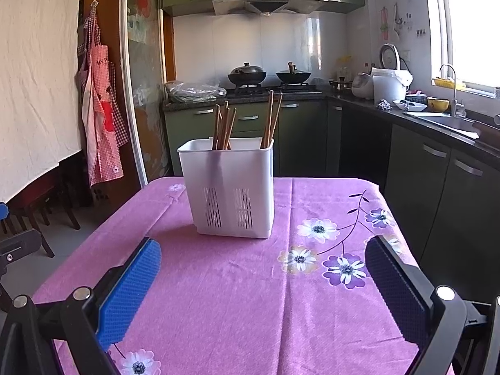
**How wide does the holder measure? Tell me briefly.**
The real width of the holder is roughly 139 mm.

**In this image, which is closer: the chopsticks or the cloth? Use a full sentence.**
Of the chopsticks and the cloth, nearest the camera position is the cloth.

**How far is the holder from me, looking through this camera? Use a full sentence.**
The picture puts the holder at a depth of 377 mm.

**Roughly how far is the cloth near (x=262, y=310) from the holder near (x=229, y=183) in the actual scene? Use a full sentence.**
The real-world distance between the cloth and the holder is approximately 189 mm.

